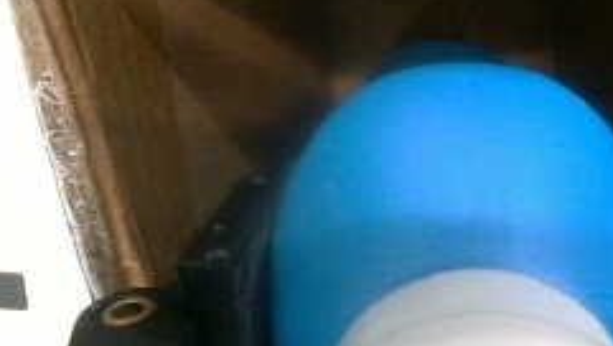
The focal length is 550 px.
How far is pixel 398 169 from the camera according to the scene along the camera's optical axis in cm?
7.3

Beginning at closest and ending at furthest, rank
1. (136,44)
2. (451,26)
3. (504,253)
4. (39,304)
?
1. (504,253)
2. (136,44)
3. (451,26)
4. (39,304)

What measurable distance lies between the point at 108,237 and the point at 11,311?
292mm

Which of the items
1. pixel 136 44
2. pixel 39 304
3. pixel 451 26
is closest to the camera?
pixel 136 44

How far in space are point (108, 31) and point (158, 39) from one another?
0.57 inches

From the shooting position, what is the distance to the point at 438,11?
21.1cm

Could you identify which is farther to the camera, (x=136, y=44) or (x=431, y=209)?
(x=136, y=44)

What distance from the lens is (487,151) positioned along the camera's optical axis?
0.071 m

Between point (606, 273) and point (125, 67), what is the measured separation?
0.252 feet

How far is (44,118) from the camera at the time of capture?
0.259 ft

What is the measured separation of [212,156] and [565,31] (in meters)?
0.145

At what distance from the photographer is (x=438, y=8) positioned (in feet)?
0.692

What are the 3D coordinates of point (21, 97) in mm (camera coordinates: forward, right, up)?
(297, -139, 37)

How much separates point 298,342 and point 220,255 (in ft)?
0.055

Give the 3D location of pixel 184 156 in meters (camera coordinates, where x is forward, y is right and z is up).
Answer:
(0.107, -0.022, 0.003)

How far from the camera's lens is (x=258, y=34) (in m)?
0.147

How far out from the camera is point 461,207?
0.226 ft

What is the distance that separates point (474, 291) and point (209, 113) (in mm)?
74

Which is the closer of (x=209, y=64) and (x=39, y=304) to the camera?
(x=209, y=64)

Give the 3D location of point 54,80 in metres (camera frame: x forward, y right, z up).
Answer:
(0.078, -0.032, 0.012)

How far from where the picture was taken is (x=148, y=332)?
67 millimetres

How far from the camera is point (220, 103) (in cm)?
12.3

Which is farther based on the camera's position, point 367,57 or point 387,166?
point 367,57
